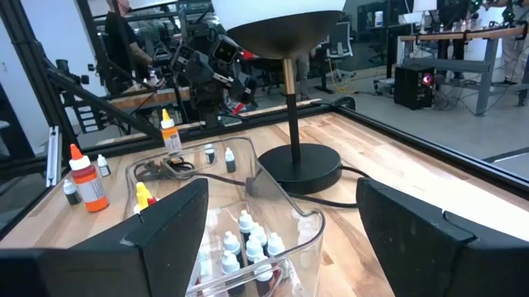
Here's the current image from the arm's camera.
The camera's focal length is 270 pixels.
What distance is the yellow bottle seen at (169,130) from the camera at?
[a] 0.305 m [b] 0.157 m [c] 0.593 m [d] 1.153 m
c
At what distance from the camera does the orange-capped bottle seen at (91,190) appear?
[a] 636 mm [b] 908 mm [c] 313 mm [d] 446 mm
d
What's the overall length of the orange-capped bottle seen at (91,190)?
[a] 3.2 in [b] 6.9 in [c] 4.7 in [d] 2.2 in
c
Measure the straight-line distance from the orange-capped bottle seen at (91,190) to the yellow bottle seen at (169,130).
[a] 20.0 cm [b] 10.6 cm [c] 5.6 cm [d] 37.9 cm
a
